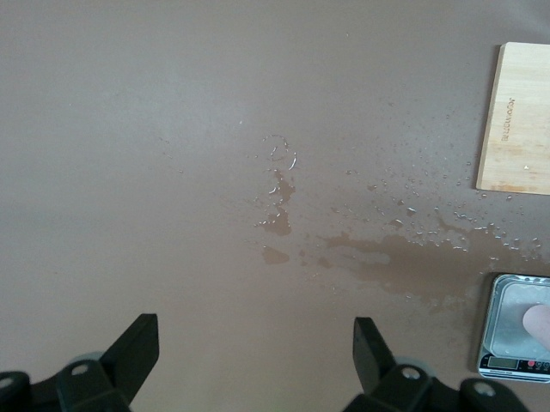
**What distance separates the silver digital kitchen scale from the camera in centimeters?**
Relative to the camera, the silver digital kitchen scale sits at a depth of 59.1 centimeters.

